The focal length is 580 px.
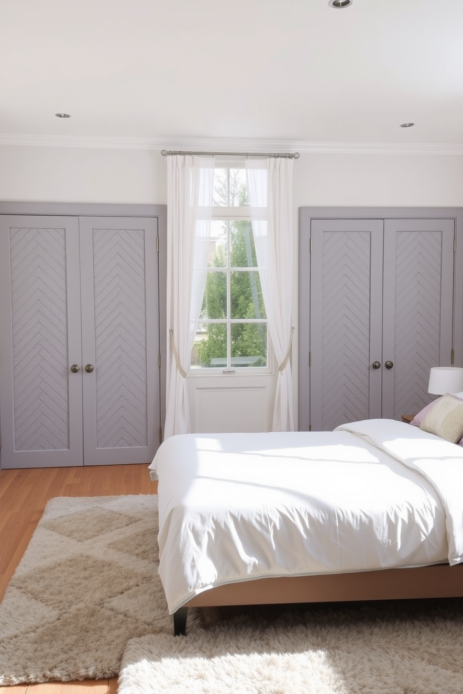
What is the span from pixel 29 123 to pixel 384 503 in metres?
3.86

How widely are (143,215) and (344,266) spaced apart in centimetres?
182

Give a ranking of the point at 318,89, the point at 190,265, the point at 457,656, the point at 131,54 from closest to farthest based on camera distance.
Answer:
1. the point at 457,656
2. the point at 131,54
3. the point at 318,89
4. the point at 190,265

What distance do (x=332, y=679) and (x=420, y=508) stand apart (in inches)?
29.8

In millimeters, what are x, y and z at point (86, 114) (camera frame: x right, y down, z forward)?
(-1072, -1716, 4282)

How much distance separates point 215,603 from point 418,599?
98 cm

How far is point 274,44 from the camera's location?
126 inches

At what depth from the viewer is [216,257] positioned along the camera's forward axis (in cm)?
510

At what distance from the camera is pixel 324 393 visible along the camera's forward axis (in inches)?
206

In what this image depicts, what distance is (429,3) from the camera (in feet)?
9.11

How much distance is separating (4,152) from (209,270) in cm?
196

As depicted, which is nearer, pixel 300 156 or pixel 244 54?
pixel 244 54

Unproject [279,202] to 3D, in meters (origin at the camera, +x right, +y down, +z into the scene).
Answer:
(0.41, -1.24, 5.01)

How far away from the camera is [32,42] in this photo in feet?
10.2

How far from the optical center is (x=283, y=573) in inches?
91.3

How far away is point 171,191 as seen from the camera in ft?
16.0

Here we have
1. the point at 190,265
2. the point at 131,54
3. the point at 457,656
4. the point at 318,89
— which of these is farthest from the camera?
the point at 190,265

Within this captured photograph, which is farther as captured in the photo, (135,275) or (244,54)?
(135,275)

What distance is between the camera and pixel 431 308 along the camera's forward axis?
5.30m

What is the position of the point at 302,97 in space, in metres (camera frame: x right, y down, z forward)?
(0.49, -1.71, 4.00)

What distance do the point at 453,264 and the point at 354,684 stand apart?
4094 millimetres

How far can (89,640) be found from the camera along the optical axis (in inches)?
90.3
